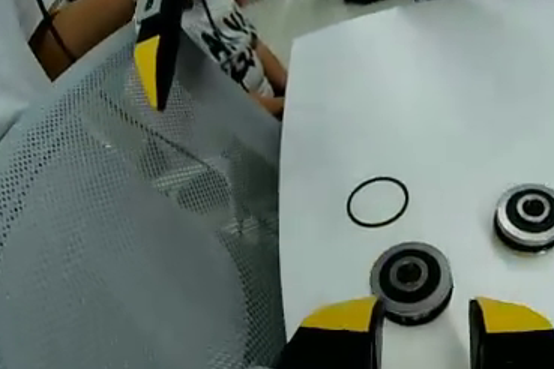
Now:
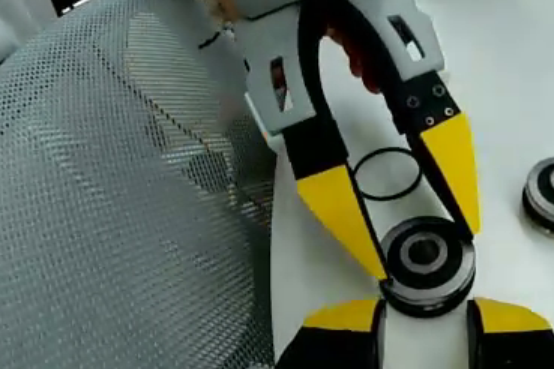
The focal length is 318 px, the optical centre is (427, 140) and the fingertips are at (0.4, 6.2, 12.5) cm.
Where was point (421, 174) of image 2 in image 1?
[406, 202]
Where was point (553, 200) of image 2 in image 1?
[519, 225]
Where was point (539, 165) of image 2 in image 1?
[508, 193]
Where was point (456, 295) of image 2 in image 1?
[438, 307]
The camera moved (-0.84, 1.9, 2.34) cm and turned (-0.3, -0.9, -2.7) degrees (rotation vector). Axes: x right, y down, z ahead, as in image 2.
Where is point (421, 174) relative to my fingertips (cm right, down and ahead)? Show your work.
In image 1: (406, 202)
Lens distortion: small
With the camera's turn undone = (406, 202) rotated by (0.3, 0.9, 2.7) degrees = (408, 199)
Disparity in y = 199 − 174 = 25 px
Pixels from centre = 199 − 140 = 59 px
Depth = (focal length × move down − pixels from centre × move ahead) / disparity = (318 × 1.9 − 59 × 2.34) / 25 = (604.2 − 138.06) / 25 = 466.14 / 25 = 18.6 cm
Right of the camera = (x − centre x) × depth / focal length = (421 − 427) × 18.6 / 318 = -0.4 cm
Down from the camera = (y − centre y) × depth / focal length = (174 − 140) × 18.6 / 318 = 2.0 cm
From the fingertips = (right, down, depth) − fingertips = (-0.4, 2.0, 18.6) − (0.4, 6.2, 12.5) = (-0.8, -4.2, 6.1) cm
Is that point where the fingertips would close? no
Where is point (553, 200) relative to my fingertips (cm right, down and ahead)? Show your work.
In image 1: (519, 225)
Lens distortion: small
With the camera's turn undone = (519, 225) rotated by (0.3, 0.9, 2.7) degrees = (520, 228)
Disparity in x = 520 − 553 = -33 px
Pixels from centre = 520 − 427 = 93 px
Depth = (focal length × move right − pixels from centre × move ahead) / disparity = (318 × (-0.84) − 93 × 2.34) / (-33) = (-267.12 − 217.62) / (-33) = -484.74 / (-33) = 14.7 cm
Right of the camera ≈ 6.2 cm
Down from the camera ≈ 3.0 cm
From the fingertips = (right, down, depth) − fingertips = (6.2, 3.0, 14.7) − (0.4, 6.2, 12.5) = (5.8, -3.2, 2.2) cm
Is that point where the fingertips would close? no
